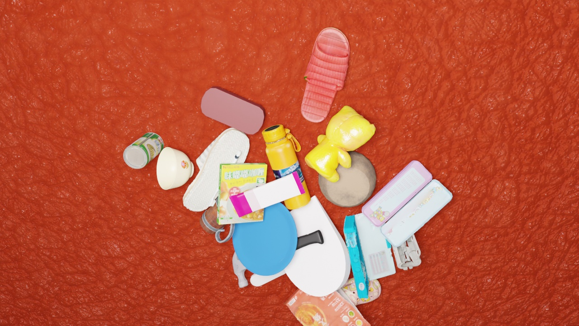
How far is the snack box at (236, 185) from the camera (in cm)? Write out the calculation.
Edges: (240, 163), (240, 223)
Physical size across the view ≈ 16.5 cm
Size in pixels = 223 − 163 = 60 px
Focal length ≈ 420 px
Distance from the camera = focal length × physical size / size in pixels = 420 × 16.5 / 60 = 115.5 cm
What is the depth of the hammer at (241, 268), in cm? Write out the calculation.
Edges: (232, 266), (323, 241)
Physical size across the view ≈ 27.7 cm
Size in pixels = √((323 − 232)² + (266 − 241)²) = 94 px
Distance from the camera = focal length × physical size / size in pixels = 420 × 27.7 / 94 = 123.8 cm
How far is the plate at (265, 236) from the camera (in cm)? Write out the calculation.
Edges: (269, 206), (269, 275)
Physical size across the view ≈ 20.1 cm
Size in pixels = 275 − 206 = 69 px
Distance from the camera = focal length × physical size / size in pixels = 420 × 20.1 / 69 = 122.3 cm
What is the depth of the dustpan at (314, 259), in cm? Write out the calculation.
Edges: (315, 196), (315, 296)
Physical size across the view ≈ 29.3 cm
Size in pixels = 296 − 196 = 100 px
Distance from the camera = focal length × physical size / size in pixels = 420 × 29.3 / 100 = 123.1 cm
